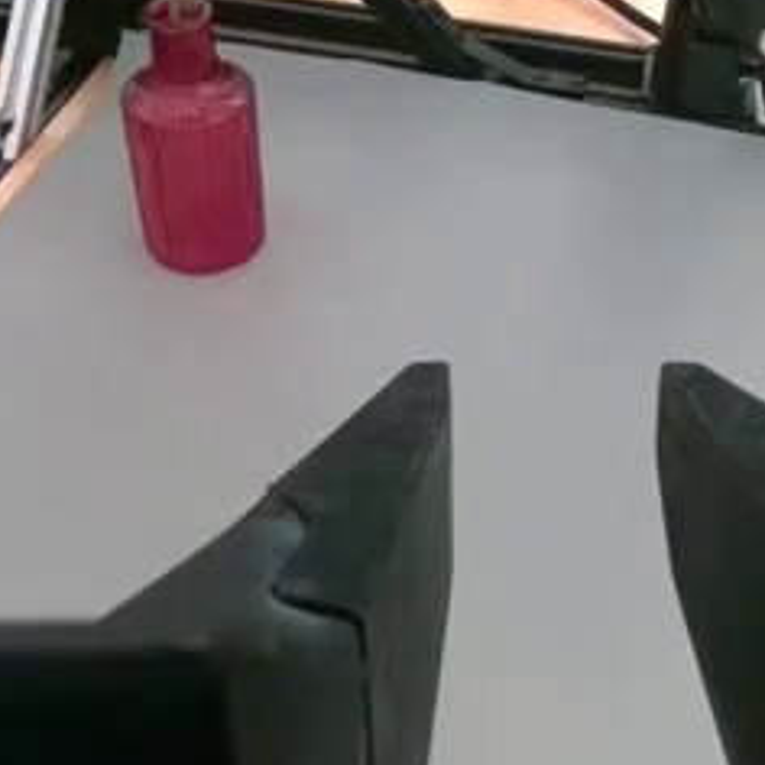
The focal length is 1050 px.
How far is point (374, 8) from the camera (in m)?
0.59
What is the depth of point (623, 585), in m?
0.39
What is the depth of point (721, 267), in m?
0.52
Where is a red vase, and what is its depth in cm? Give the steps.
Pixel: (189, 115)
Edge pixels: (129, 139), (255, 128)
Apparent span = √((255 - 129)² + (139 - 128)²) = 126 px
Physical span ≈ 5.5 cm
Depth = focal length × physical span / apparent span = 1050 × 5.5 / 126 = 45.8 cm
